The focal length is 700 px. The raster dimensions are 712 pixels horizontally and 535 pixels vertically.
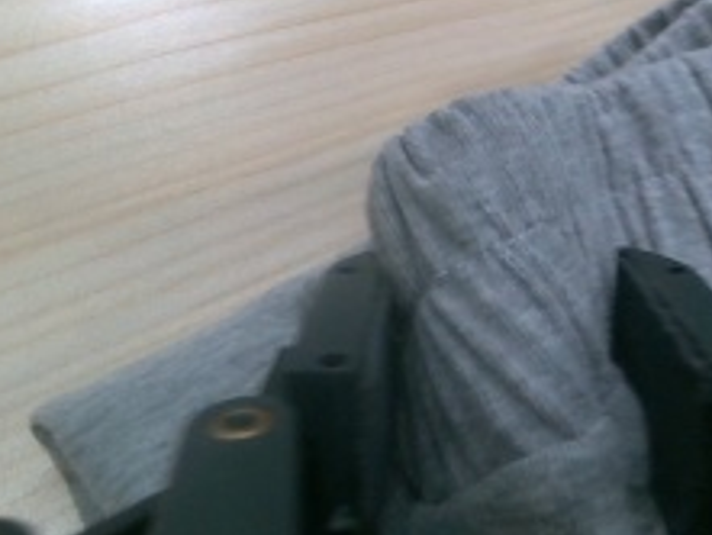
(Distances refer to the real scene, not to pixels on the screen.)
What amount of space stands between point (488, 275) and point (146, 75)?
11.2cm

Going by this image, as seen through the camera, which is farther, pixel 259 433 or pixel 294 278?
pixel 294 278

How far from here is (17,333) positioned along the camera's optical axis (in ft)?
0.443

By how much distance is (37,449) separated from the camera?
0.398 feet

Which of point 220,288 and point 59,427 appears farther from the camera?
point 220,288

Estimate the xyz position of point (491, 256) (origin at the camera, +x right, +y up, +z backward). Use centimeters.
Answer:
(1.9, 0.2, -9.4)

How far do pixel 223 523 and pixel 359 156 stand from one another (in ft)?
0.399

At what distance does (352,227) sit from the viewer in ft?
0.524

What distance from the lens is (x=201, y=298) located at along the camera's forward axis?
145 mm

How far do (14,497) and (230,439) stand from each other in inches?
2.67

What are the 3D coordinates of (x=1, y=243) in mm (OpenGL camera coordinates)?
(-68, 5, -143)

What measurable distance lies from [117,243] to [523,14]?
0.454 ft

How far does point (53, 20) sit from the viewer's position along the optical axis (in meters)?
0.174

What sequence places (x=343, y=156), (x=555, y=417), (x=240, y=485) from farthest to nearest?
(x=343, y=156)
(x=555, y=417)
(x=240, y=485)

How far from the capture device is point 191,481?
0.065 meters

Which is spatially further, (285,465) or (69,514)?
(69,514)

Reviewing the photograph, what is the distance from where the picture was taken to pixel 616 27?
0.216 m

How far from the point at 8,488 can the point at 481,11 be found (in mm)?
170

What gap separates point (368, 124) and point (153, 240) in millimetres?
60

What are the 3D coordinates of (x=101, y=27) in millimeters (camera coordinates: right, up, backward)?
(-60, 58, -176)

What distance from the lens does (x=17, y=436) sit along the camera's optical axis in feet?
0.413

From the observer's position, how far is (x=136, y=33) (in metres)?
0.177

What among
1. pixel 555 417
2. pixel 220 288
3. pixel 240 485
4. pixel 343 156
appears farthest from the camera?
pixel 343 156
